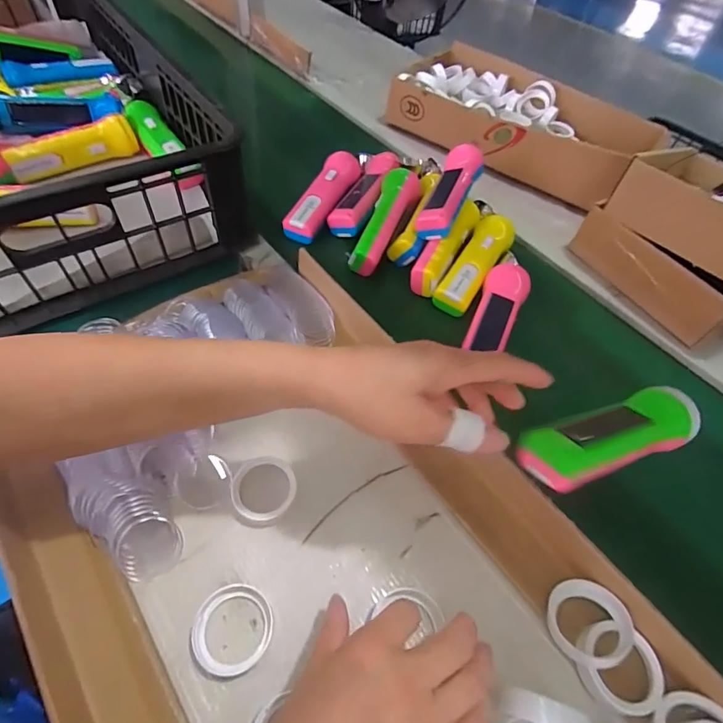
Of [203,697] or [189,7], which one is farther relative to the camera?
[189,7]

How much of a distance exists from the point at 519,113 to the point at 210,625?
86.9 centimetres

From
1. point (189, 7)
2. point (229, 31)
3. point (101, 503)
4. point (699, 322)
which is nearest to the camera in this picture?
point (101, 503)

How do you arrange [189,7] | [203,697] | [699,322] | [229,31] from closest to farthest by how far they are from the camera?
[203,697] → [699,322] → [229,31] → [189,7]

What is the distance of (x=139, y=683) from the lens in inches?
11.81

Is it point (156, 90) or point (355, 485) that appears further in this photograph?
point (156, 90)

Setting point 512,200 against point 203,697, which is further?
point 512,200

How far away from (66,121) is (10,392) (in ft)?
1.73

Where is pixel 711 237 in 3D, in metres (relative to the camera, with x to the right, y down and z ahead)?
(0.383, -0.135, 0.477)

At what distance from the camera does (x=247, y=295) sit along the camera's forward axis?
1.538 feet

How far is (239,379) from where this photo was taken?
249 mm

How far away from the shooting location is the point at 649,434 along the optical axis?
1.092ft

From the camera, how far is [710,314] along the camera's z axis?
48.2 centimetres

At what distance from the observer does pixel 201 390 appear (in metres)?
0.25

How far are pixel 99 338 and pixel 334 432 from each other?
21.1 centimetres

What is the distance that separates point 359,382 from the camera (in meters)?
0.24

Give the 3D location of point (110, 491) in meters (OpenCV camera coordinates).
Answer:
(-0.195, 0.101, 0.339)

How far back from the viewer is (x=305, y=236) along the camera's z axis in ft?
1.82

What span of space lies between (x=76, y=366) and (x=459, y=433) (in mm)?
216

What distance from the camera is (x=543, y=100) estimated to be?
76.4 cm

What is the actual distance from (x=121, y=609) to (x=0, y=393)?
191 mm

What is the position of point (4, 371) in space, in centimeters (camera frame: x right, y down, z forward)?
(-18.6, 0.5, 22.6)

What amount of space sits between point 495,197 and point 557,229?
0.334ft
